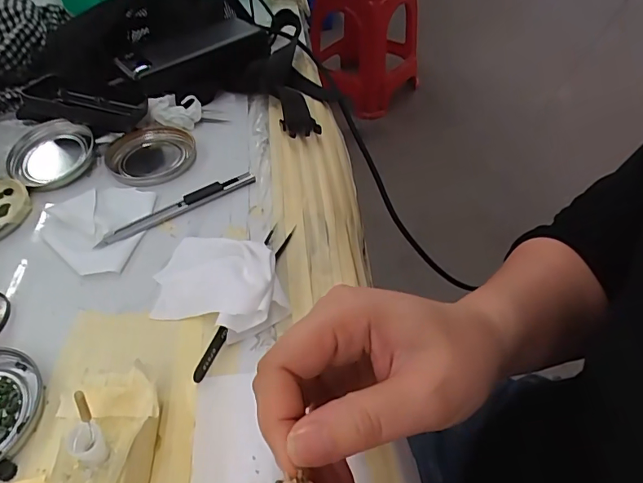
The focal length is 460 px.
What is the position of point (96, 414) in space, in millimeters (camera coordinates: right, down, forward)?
(-107, 83, 212)

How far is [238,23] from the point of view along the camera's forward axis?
0.509 metres

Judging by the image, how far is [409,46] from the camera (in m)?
2.159

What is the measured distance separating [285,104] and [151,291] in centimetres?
20.5

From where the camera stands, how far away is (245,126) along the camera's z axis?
43.9 centimetres

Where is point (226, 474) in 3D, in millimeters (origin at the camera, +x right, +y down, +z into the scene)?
(-47, 115, 224)

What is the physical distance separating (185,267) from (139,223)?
0.224 ft

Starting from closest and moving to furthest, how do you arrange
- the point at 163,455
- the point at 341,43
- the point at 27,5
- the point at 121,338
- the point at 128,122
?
the point at 163,455, the point at 121,338, the point at 128,122, the point at 27,5, the point at 341,43

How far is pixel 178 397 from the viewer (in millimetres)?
252

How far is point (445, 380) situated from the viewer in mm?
182

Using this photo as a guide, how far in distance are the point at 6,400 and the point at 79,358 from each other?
43 mm

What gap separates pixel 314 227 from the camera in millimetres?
336

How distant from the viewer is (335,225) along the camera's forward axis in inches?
13.35

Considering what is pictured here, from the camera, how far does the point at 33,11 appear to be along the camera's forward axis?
1.659 feet

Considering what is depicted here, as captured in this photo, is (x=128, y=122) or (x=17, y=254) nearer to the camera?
(x=17, y=254)

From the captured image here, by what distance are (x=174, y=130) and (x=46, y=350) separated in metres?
0.234

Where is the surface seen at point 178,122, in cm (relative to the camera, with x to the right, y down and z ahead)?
(-13.6, -11.3, 43.0)

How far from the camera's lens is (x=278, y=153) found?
39.9cm

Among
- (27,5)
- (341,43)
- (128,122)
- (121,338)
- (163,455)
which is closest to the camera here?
(163,455)

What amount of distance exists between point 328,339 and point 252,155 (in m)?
0.266

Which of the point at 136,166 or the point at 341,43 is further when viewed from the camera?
the point at 341,43

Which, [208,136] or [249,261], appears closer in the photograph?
[249,261]

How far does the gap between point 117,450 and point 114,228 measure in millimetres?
186
